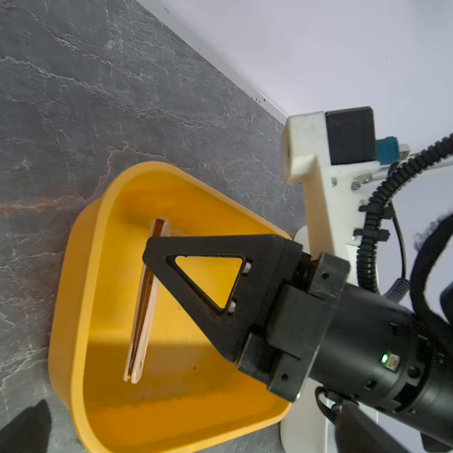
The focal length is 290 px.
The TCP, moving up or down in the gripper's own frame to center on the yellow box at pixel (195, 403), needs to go 5.2 in down.
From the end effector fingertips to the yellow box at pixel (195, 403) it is 6.8 in.
